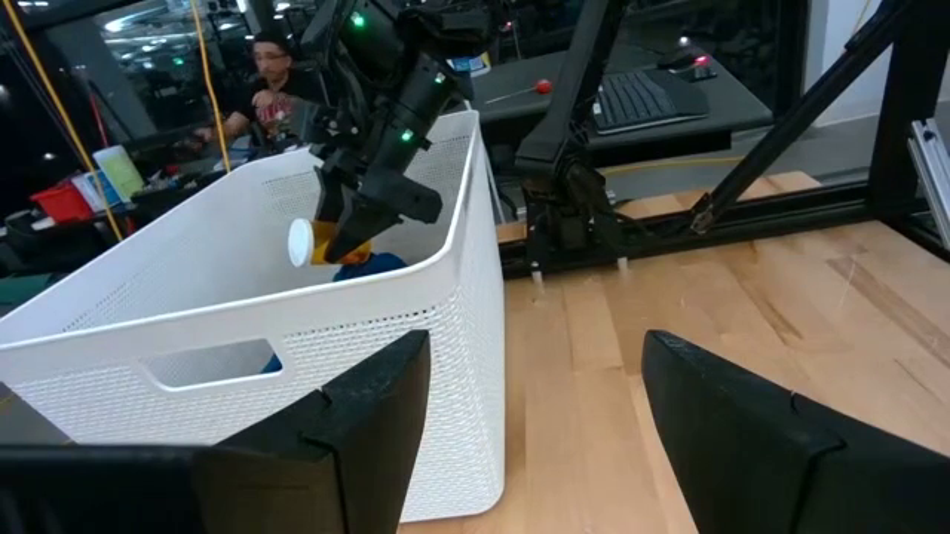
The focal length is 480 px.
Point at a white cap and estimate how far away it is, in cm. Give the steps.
Position in the image: (302, 229)
Edges: (301, 218), (301, 266)
Size in the image = 266 - 218 = 48 px
Real size ≈ 4.6 cm
Distance = focal length * real size / size in the image = 480 * 4.6 / 48 = 46.0 cm
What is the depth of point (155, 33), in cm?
304.9
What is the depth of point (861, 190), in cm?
57.4
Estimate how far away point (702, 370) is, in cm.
8.2
